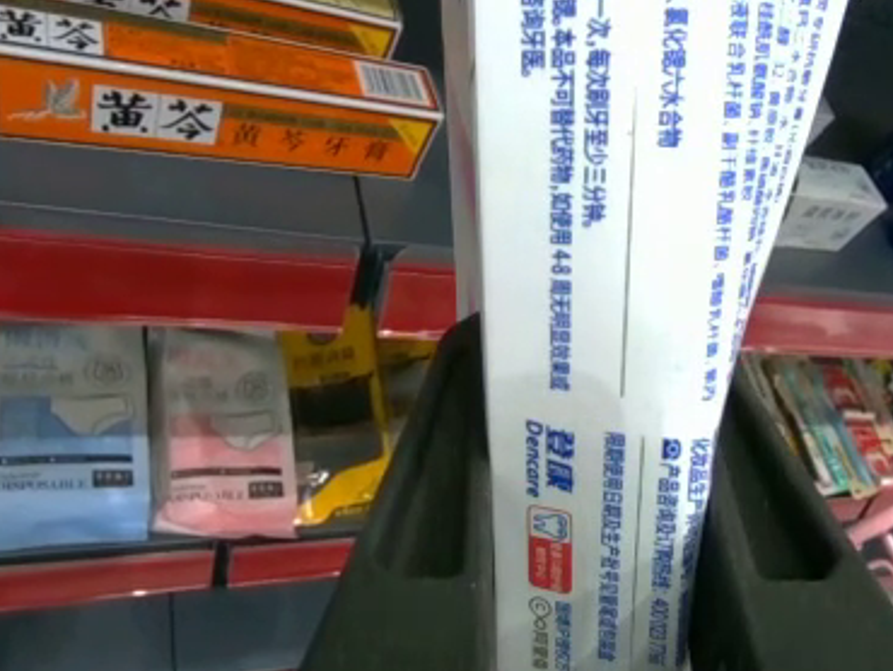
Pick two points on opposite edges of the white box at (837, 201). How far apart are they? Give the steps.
Actual span: about 5.9 cm
Opposite edges: (821, 249), (850, 164)
Apparent span = sqrt((850 - 821)^2 + (249 - 164)^2) = 90 px
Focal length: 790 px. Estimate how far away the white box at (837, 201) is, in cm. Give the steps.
Distance from the camera = focal length * actual span / apparent span = 790 * 5.9 / 90 = 51.8 cm
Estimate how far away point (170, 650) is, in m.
0.99
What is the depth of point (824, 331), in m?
0.55
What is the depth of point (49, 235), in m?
0.31
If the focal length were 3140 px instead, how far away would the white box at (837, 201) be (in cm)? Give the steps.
Distance from the camera = focal length * actual span / apparent span = 3140 * 5.9 / 90 = 205.8 cm
